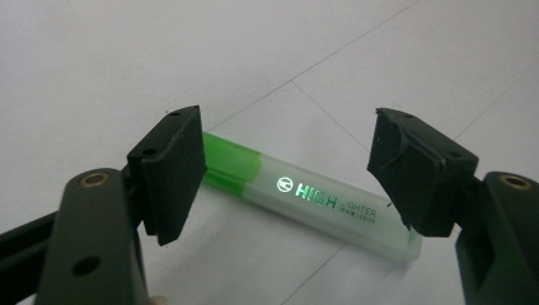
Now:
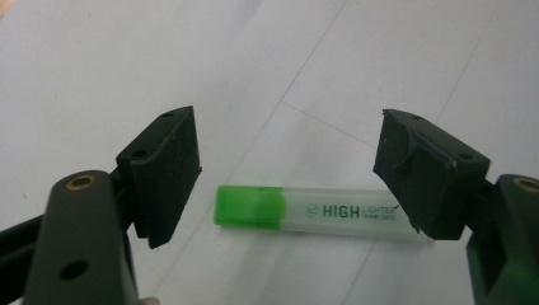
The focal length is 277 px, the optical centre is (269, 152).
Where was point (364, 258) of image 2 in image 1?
[324, 261]
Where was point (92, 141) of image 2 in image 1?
[83, 52]
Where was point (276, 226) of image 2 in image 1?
[239, 190]
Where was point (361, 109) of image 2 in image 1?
[369, 114]
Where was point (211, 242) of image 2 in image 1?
hidden
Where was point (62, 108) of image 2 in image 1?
[70, 15]
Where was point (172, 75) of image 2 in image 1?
[193, 24]
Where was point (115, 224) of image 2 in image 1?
on the gripper
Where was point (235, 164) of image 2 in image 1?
[221, 121]
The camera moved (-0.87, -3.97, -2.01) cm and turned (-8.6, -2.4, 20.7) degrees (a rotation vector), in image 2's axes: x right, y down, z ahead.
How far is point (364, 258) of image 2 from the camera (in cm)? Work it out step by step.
Match in image 1: (324, 261)
Lens distortion: small
With the camera's turn undone = (324, 261) rotated by (8.6, 2.4, -20.7) degrees = (360, 190)
Disparity in y = 190 - 258 = -68 px
Pixels from centre = 190 - 152 = 38 px
Depth = (focal length * move down - pixels from centre * move ahead) / disparity = (277 * (-3.97) - 38 * (-2.01)) / (-68) = (-1099.69 - (-76.38)) / (-68) = -1023.31 / (-68) = 15.0 cm
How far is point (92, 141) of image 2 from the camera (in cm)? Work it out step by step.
Match in image 1: (83, 52)
Lens distortion: small
With the camera's turn undone = (83, 52) rotated by (8.6, 2.4, -20.7) degrees = (60, 81)
Disparity in y = 81 - 141 = -60 px
Pixels from centre = 81 - 152 = -71 px
Depth = (focal length * move down - pixels from centre * move ahead) / disparity = (277 * (-3.97) - (-71) * (-2.01)) / (-60) = (-1099.69 - 142.71) / (-60) = -1242.4 / (-60) = 20.7 cm
